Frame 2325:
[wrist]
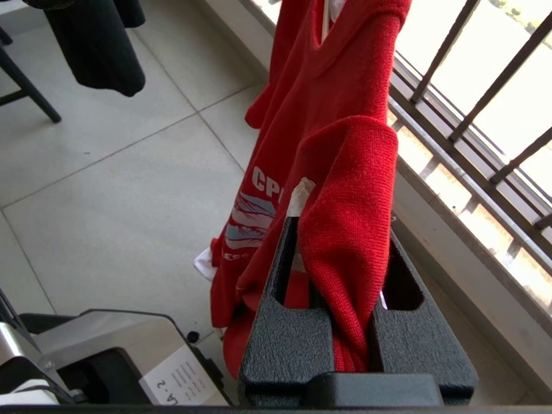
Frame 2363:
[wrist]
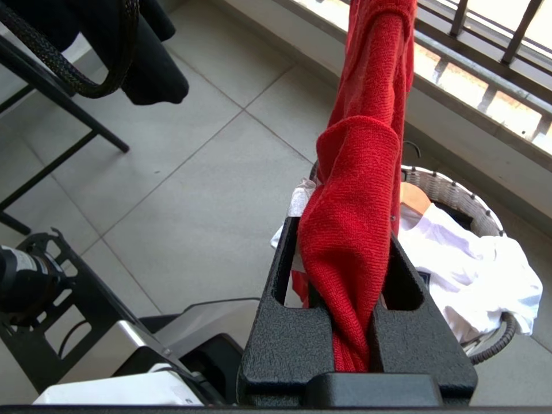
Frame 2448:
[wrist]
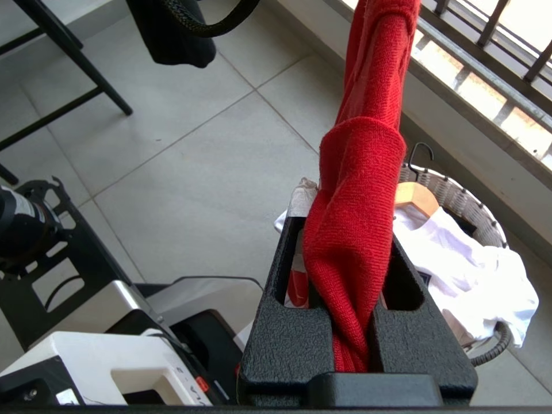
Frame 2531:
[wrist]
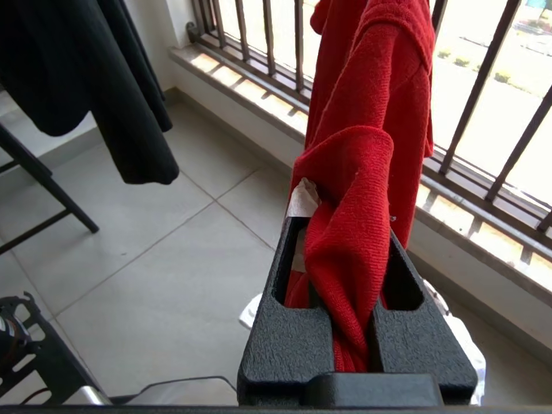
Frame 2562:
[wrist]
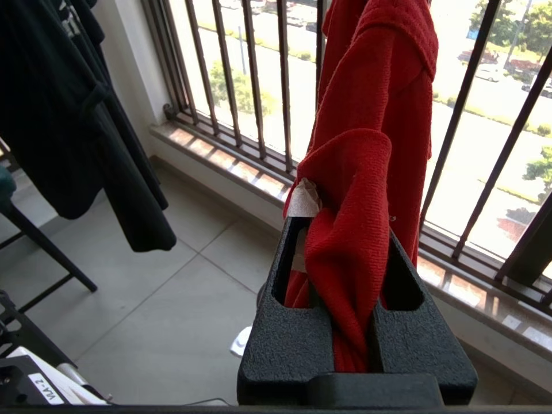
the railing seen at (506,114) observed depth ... 0.776 metres
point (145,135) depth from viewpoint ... 1.785 metres
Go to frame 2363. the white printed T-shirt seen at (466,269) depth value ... 0.564 metres
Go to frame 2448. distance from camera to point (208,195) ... 1.065 metres
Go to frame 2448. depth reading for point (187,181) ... 1.094 metres
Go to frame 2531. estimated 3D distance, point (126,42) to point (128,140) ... 0.171 metres
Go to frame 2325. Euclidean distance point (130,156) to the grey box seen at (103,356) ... 0.612 metres
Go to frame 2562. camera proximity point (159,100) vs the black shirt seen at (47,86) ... The black shirt seen at (47,86)
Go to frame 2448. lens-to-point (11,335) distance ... 1.017 metres
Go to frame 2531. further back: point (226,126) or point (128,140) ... Point (226,126)
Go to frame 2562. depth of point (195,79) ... 1.501 metres
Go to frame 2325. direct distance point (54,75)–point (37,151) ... 0.287 metres
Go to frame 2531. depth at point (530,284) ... 0.771 metres
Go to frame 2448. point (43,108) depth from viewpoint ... 1.288 metres
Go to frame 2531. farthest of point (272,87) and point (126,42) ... Point (272,87)
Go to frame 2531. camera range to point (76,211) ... 1.209 metres
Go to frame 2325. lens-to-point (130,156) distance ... 1.106 metres
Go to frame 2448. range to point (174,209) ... 1.068 metres
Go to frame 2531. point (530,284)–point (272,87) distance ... 0.908 metres
